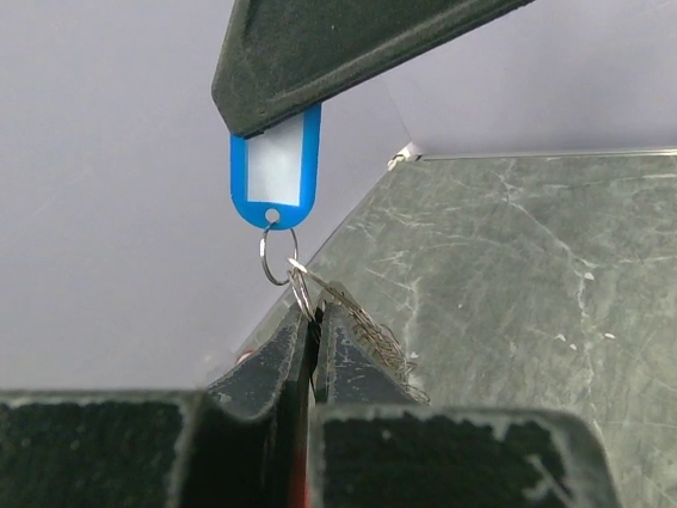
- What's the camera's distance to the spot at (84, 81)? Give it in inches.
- 20.0 inches
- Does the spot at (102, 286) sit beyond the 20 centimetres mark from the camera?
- yes
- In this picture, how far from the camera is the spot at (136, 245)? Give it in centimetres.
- 57.2 centimetres
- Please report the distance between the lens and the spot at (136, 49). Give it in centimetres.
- 53.9 centimetres
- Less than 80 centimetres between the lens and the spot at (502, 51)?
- yes
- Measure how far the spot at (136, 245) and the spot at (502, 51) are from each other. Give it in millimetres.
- 540 millimetres
